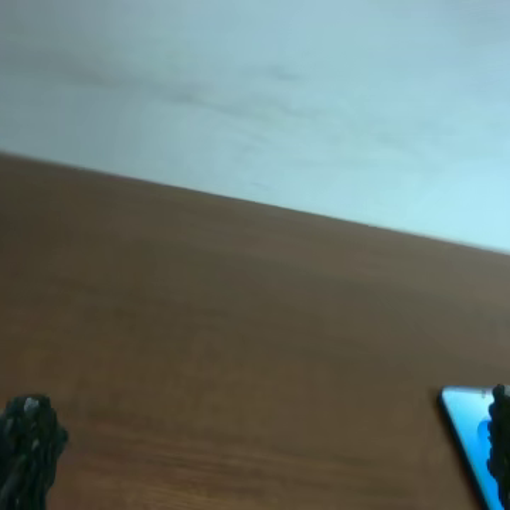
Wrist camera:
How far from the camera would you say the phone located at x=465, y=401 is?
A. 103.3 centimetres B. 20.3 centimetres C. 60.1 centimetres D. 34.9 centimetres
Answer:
D.
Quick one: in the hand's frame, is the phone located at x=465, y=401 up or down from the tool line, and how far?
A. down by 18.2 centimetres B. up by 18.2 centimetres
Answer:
A.
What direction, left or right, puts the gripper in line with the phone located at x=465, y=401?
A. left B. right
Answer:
B.
